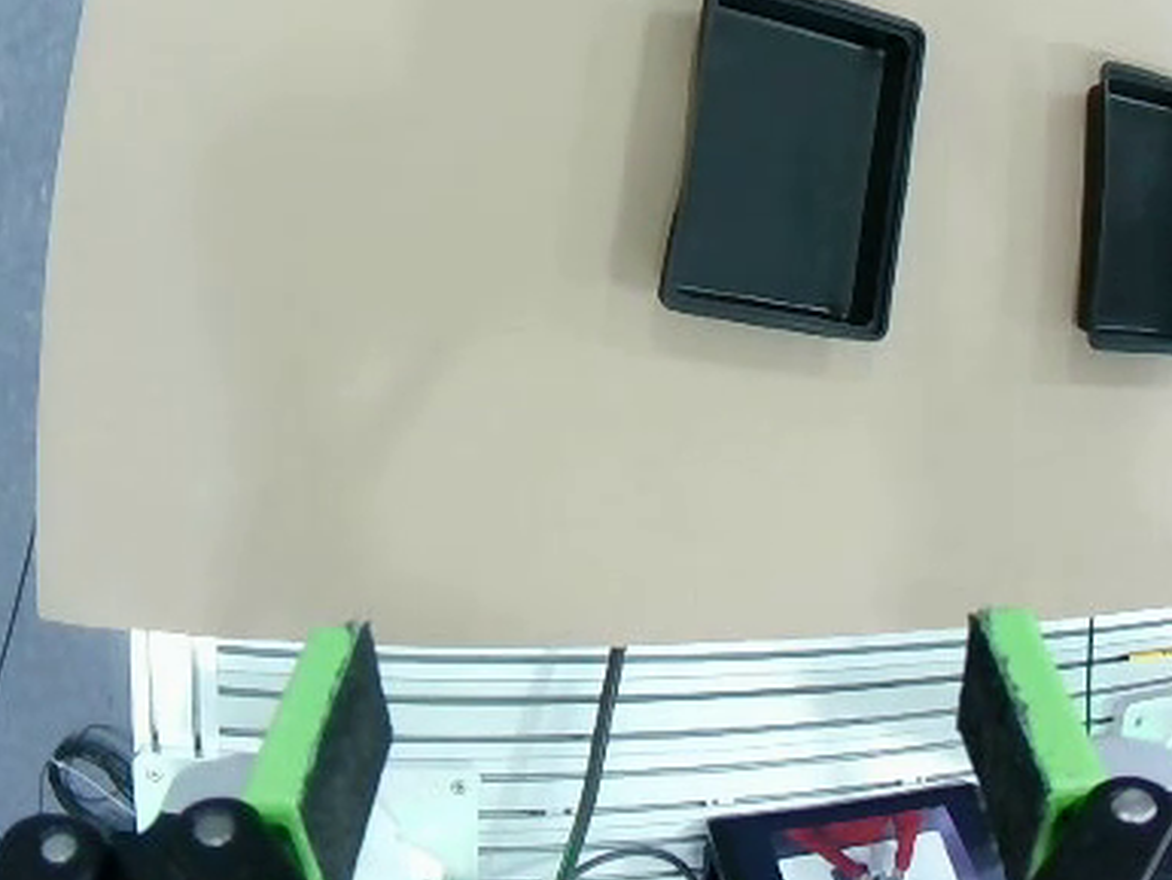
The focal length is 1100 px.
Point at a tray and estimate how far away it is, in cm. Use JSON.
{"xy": [805, 80], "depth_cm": 63.0}
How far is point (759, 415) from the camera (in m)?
0.63
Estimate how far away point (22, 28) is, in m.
1.23
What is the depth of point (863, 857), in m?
0.76
